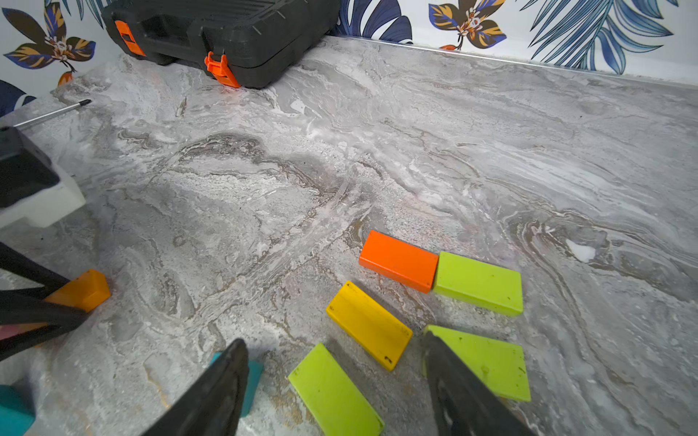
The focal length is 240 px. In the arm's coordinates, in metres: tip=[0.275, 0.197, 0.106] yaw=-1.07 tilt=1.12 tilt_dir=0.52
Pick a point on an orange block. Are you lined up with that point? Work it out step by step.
Orange block: pixel (396, 259)
Where the gripper would land, going straight down: (346, 379)
Gap right in the picture ~ 0.043 m
Gap up in the picture ~ 0.079 m
Picture right, in the arm's axes = (cos(yaw), sin(yaw)) = (cos(-1.07), sin(-1.07)) = (0.480, -0.877)
Picture up, in the arm's axes = (-sin(yaw), cos(yaw)) = (0.877, 0.480)
Move = gap right * picture right + gap up * picture up = 0.043 * (0.480, -0.877) + 0.079 * (0.877, 0.480) = (0.090, 0.000) m
Goal = tip + move = (0.275, 0.197) + (0.090, 0.000) = (0.365, 0.197) m
Distance to move = sqrt(0.090**2 + 0.000**2) = 0.090 m
Lined up (within 0.02 m)? 0.090 >= 0.02, so no
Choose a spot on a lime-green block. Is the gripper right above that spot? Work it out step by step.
Lime-green block: pixel (343, 412)
Where the gripper would land, going straight down: (346, 379)
Gap right in the picture ~ -0.002 m
Gap up in the picture ~ -0.016 m
Picture right, in the arm's axes = (cos(yaw), sin(yaw)) = (cos(-1.07), sin(-1.07)) = (0.480, -0.877)
Picture up, in the arm's axes = (-sin(yaw), cos(yaw)) = (0.877, 0.480)
Move = gap right * picture right + gap up * picture up = -0.002 * (0.480, -0.877) + (-0.016) * (0.877, 0.480) = (-0.015, -0.006) m
Goal = tip + move = (0.275, 0.197) + (-0.015, -0.006) = (0.260, 0.191) m
Distance to move = sqrt((-0.015)**2 + (-0.006)**2) = 0.016 m
Lined up (within 0.02 m)? 0.016 < 0.02, so yes
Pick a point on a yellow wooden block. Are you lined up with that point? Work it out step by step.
Yellow wooden block: pixel (384, 336)
Where the gripper would land, going straight down: (346, 379)
Gap right in the picture ~ 0.028 m
Gap up in the picture ~ 0.024 m
Picture right, in the arm's axes = (cos(yaw), sin(yaw)) = (cos(-1.07), sin(-1.07)) = (0.480, -0.877)
Picture up, in the arm's axes = (-sin(yaw), cos(yaw)) = (0.877, 0.480)
Move = gap right * picture right + gap up * picture up = 0.028 * (0.480, -0.877) + 0.024 * (0.877, 0.480) = (0.034, -0.013) m
Goal = tip + move = (0.275, 0.197) + (0.034, -0.013) = (0.309, 0.184) m
Distance to move = sqrt(0.034**2 + (-0.013)**2) = 0.036 m
Lined up (within 0.02 m)? 0.036 >= 0.02, so no
